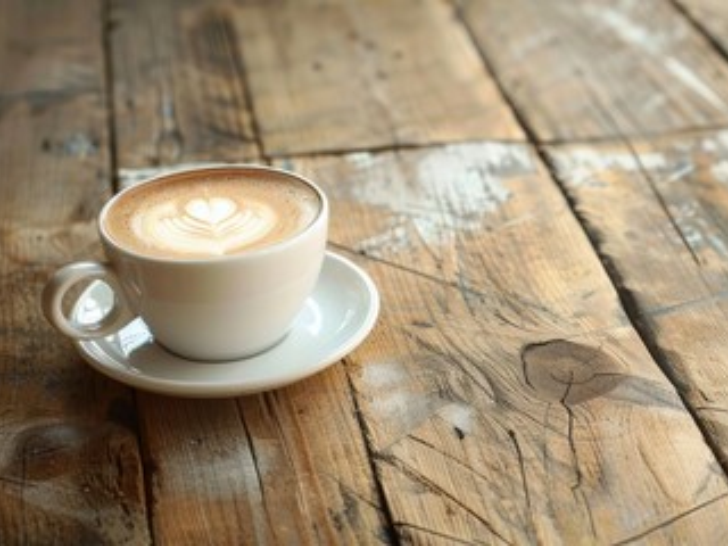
Query: Under 200cm from the camera, the rim of cup at (221,258)?
Result: yes
Query: As seen in the photo, which lies farther from the camera: the cappuccino cup at (203,260) or point (69,155)?
Result: point (69,155)
Query: How much is the distance from the cappuccino cup at (203,260) to the white saucer at (251,374) in cm? Digits only.
Result: 6.4
